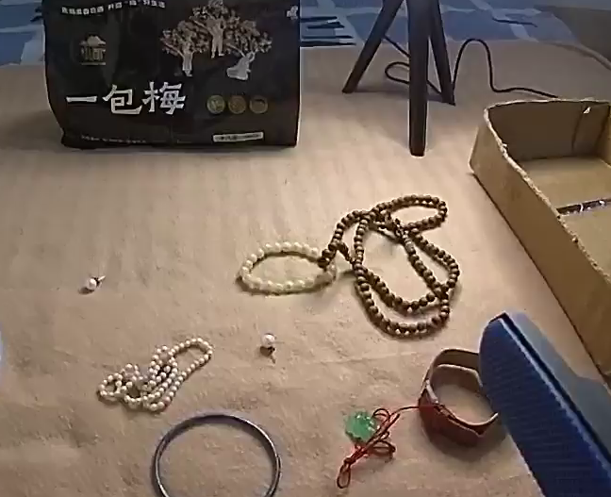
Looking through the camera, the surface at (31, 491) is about 27.9cm away.
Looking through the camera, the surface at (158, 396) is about 33.4cm away.
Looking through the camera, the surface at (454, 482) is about 30.6cm away.
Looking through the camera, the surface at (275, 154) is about 52.9cm away.
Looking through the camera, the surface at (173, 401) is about 33.6cm away.
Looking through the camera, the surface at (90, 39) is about 46.4cm away.
